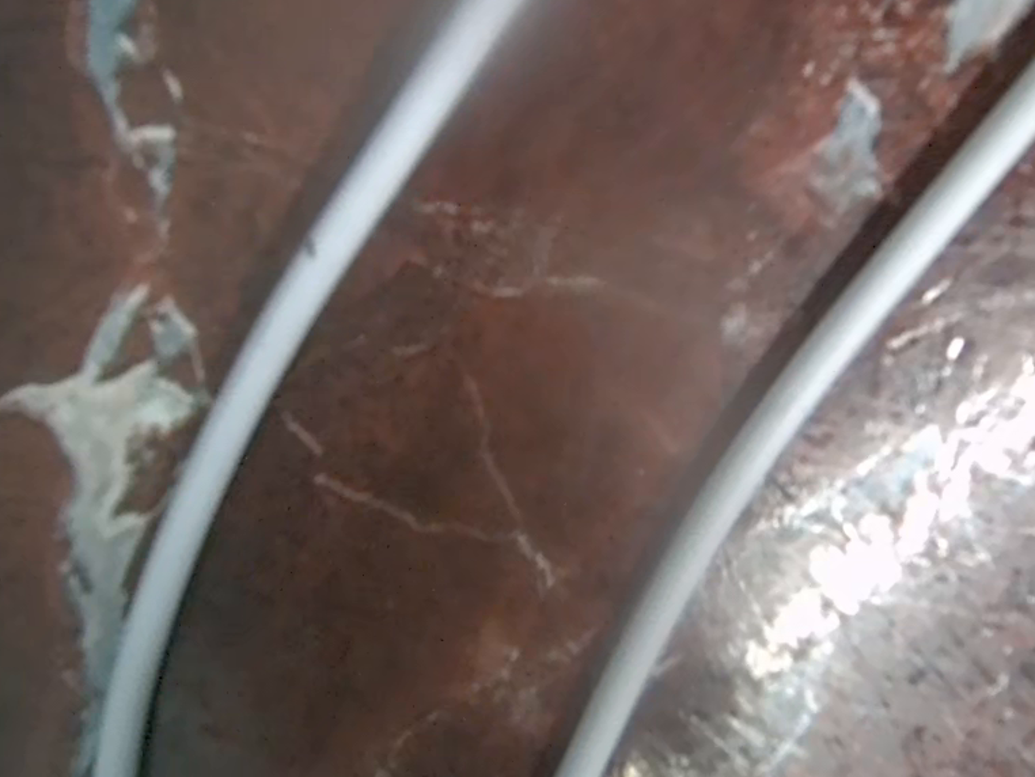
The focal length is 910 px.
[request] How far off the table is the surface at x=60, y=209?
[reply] roughly 0.000 m
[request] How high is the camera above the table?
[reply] roughly 0.085 m
